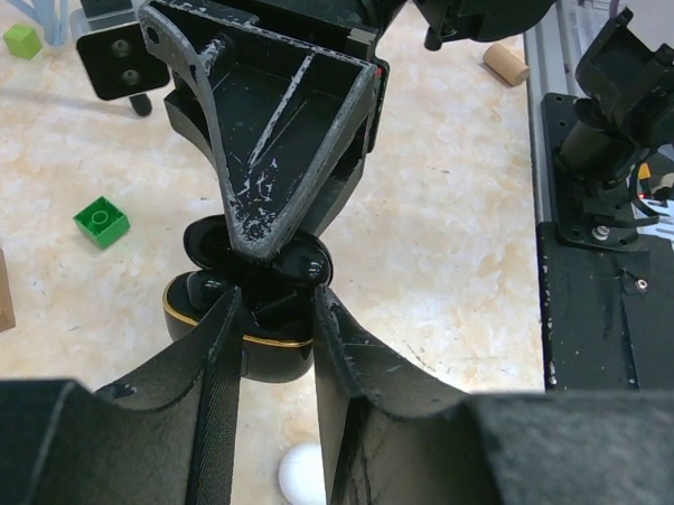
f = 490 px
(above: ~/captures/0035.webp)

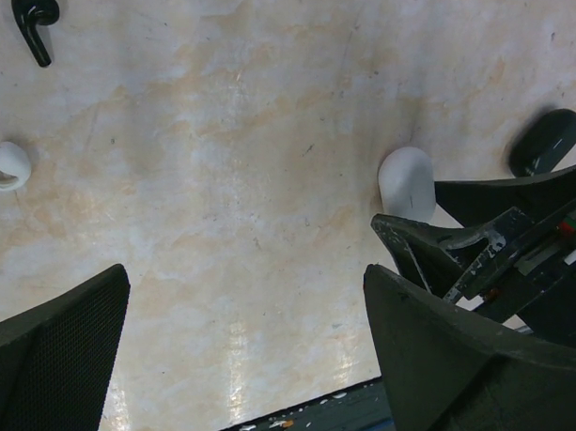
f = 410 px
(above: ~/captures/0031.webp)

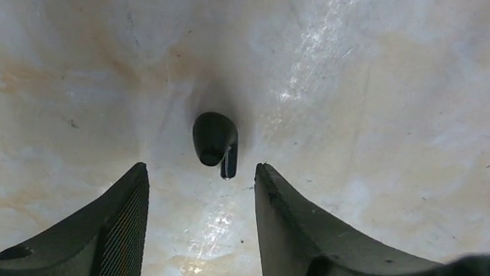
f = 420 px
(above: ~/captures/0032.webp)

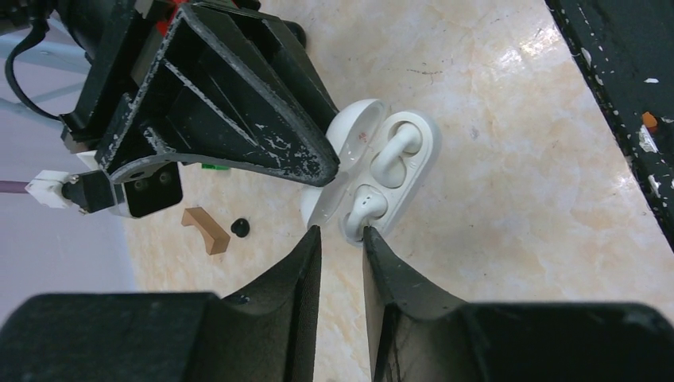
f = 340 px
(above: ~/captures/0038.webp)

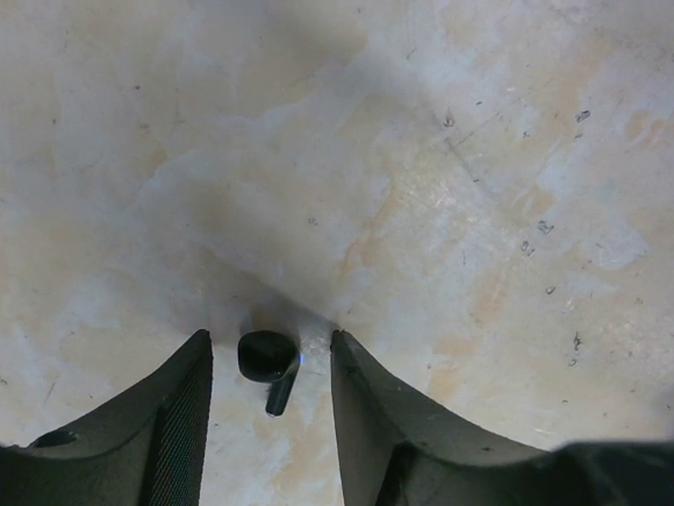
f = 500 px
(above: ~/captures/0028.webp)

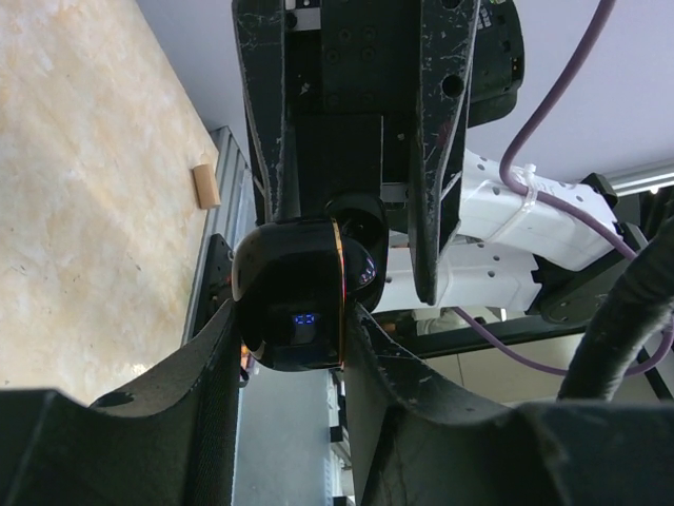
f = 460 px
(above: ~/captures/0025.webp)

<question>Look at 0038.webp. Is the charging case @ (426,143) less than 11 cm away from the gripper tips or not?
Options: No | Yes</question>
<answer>Yes</answer>
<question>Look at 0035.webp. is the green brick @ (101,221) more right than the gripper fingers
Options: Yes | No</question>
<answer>No</answer>
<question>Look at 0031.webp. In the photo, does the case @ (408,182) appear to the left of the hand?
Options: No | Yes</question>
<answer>No</answer>
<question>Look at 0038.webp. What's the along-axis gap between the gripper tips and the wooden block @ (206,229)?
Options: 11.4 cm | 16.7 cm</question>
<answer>16.7 cm</answer>
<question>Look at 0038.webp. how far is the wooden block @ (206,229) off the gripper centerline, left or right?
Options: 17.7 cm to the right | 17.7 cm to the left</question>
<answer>17.7 cm to the left</answer>
